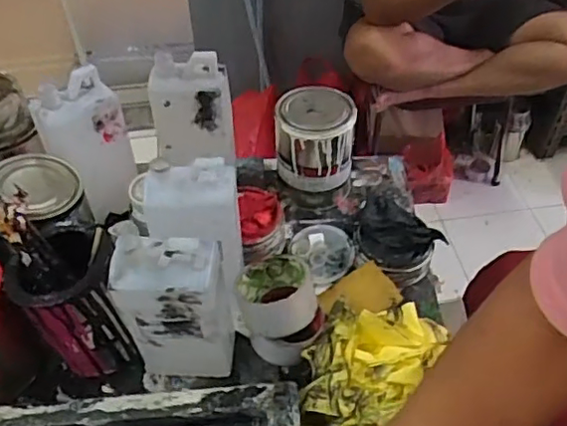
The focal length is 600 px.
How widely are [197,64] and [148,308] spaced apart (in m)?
0.334

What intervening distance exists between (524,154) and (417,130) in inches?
17.60

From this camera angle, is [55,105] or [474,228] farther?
[474,228]

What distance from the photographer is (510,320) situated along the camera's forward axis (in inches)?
16.31

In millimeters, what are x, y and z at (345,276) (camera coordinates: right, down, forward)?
(78, 80, 759)

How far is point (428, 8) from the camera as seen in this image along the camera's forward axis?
55.73 inches

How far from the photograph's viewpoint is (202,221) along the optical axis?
2.071 feet

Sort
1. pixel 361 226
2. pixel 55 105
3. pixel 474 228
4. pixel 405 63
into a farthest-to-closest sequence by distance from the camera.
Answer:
pixel 474 228 > pixel 405 63 > pixel 361 226 > pixel 55 105

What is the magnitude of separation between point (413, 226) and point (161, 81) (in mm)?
369

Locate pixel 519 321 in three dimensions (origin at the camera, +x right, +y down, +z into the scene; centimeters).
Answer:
(16.1, 7.4, 41.1)

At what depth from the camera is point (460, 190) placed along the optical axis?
202.8 cm

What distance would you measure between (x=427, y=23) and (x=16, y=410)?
1373mm

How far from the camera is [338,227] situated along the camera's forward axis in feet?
2.736

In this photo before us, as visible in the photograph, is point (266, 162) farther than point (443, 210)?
No

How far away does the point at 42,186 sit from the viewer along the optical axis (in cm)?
68.3

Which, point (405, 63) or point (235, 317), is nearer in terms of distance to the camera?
point (235, 317)

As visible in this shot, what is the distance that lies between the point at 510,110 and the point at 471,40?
41.4 centimetres

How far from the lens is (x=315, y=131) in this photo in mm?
788

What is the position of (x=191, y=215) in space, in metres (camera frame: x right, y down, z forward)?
(-0.095, 0.003, 0.624)

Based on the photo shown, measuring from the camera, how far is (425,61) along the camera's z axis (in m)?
1.544

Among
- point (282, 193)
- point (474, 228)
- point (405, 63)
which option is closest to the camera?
point (282, 193)

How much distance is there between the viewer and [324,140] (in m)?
0.786

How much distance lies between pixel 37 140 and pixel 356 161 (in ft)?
1.527
